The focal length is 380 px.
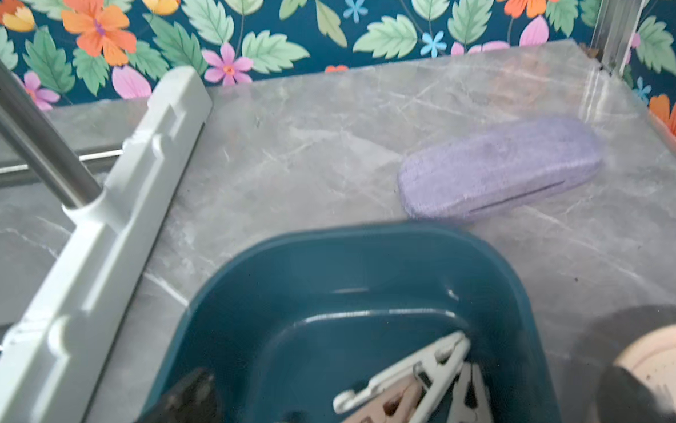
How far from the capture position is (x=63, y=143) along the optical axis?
0.243 meters

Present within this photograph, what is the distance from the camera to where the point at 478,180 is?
0.836ft

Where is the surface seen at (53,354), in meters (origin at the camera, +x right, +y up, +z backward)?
(-0.142, -0.066, -0.231)

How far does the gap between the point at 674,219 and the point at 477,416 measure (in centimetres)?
19.4

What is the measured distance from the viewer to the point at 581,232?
0.245m

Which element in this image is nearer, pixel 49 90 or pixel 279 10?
pixel 279 10

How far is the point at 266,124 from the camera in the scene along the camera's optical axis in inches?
16.15

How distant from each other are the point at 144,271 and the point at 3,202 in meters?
0.195

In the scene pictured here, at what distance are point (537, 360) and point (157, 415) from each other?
128 millimetres

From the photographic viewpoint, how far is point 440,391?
0.637 ft

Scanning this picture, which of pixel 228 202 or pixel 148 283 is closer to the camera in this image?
pixel 148 283

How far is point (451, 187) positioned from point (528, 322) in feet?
0.393

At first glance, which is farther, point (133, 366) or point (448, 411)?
point (133, 366)

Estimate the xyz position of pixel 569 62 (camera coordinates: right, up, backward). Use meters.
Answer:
(0.258, 0.154, -0.380)

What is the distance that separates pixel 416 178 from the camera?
273mm

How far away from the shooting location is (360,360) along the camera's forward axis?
22.5 centimetres

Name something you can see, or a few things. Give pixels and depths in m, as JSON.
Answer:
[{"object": "dark teal bin", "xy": [343, 287], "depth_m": 0.231}, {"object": "purple case", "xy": [497, 169], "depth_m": 0.257}]

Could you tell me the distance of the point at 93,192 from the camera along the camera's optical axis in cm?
26.6
